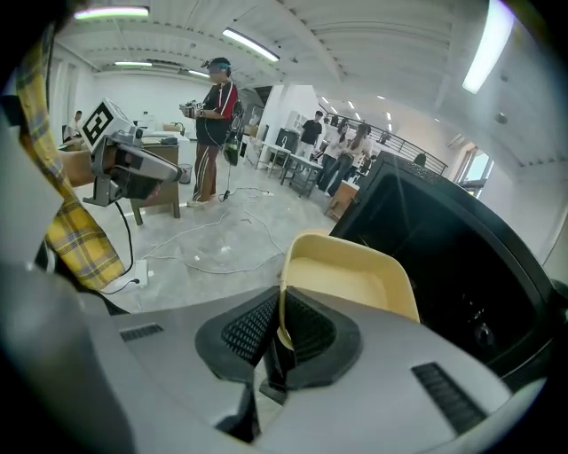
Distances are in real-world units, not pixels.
### From the spot at <185, 198>, how far is the spot at <246, 155>?
2.64 metres

### Roughly how far is the spot at <193, 281> from the spot at <383, 200> in the actual scene?
1.15 metres

### What distance separates the spot at <229, 206> from the spot at <294, 191>?
1.75 metres

### Does the camera see the spot at <229, 206> from a shorter distance than the spot at <187, 233>? Yes or no?
No

### Which is closer to the camera if you compare the spot at <185, 198> and the spot at <383, 200>?
The spot at <383, 200>

### which is deeper the spot at <294, 191> or the spot at <193, 281>
The spot at <294, 191>

